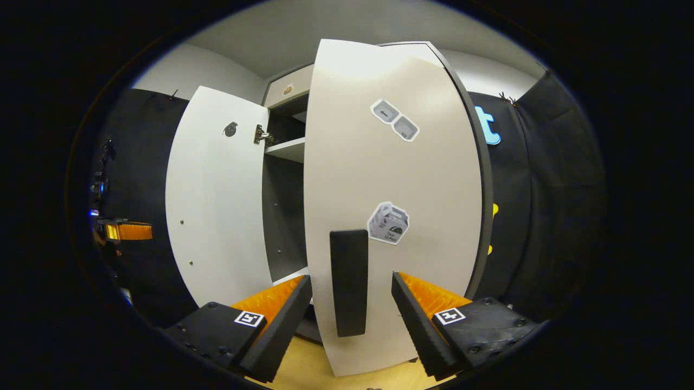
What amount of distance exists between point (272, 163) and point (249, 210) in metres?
0.179

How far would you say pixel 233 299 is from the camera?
29.4 centimetres

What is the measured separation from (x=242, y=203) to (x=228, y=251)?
140 millimetres

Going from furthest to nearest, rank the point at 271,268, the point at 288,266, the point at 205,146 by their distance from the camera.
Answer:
the point at 288,266 → the point at 271,268 → the point at 205,146

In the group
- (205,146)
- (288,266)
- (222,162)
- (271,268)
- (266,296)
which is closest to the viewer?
(266,296)

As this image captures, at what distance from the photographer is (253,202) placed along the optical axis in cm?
40.6

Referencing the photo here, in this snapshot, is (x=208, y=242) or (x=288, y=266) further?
(x=288, y=266)

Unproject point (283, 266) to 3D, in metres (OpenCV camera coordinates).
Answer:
(-0.209, 0.246, 0.493)

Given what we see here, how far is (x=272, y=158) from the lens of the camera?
480mm

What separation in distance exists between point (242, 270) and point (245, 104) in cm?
50.6

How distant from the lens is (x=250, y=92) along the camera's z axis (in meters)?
1.527

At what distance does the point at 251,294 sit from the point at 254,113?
22.59 inches

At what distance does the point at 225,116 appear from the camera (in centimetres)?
30.3

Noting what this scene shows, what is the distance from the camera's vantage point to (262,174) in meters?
0.440

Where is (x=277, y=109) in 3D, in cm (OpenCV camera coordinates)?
(-22.8, -33.0, 45.9)

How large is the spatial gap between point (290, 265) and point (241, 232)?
0.778 ft

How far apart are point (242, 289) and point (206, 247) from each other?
6.34 inches

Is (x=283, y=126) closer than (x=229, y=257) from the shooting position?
No

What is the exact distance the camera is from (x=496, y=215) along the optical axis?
2.104 ft

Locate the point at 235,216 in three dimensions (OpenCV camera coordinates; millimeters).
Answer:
(-271, 46, 351)

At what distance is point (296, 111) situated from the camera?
49.4 centimetres

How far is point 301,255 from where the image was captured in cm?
58.3

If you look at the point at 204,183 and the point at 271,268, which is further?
the point at 271,268
